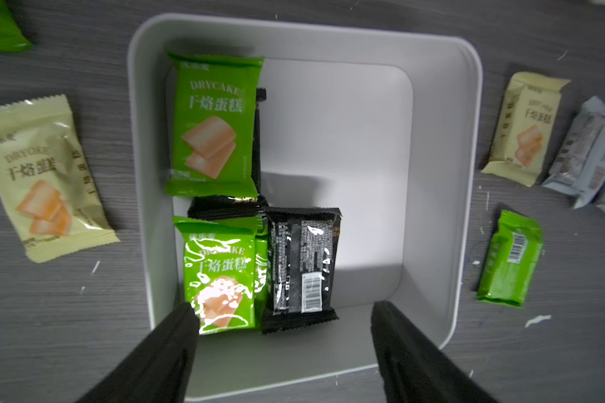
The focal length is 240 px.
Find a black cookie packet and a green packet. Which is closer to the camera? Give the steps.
Black cookie packet: pixel (303, 230), depth ≈ 15.1 cm
Green packet: pixel (517, 241), depth ≈ 21.1 cm
Compare the depths: 15.1 < 21.1
Closer: black cookie packet
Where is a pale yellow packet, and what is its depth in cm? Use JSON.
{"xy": [25, 135], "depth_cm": 13.5}
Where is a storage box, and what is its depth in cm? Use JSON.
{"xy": [370, 110], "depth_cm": 18.3}
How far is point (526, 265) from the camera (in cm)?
21.7
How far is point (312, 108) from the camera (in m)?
0.174
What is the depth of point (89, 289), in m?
0.167
